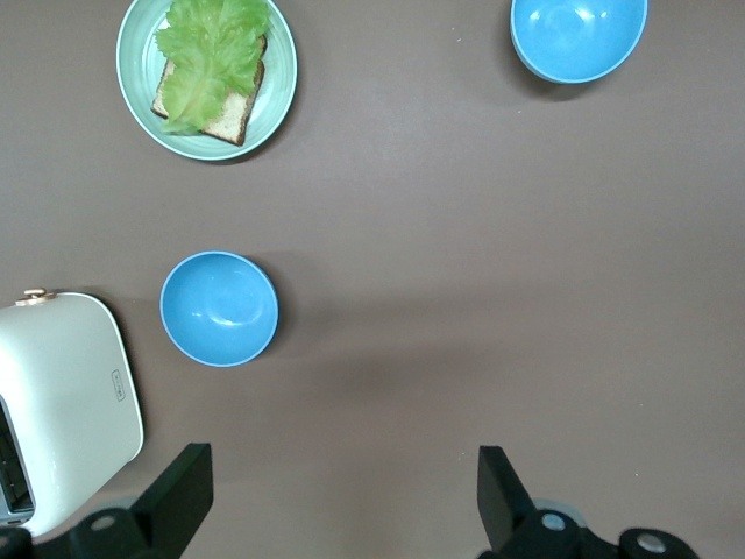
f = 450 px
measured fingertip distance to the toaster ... 43 cm.
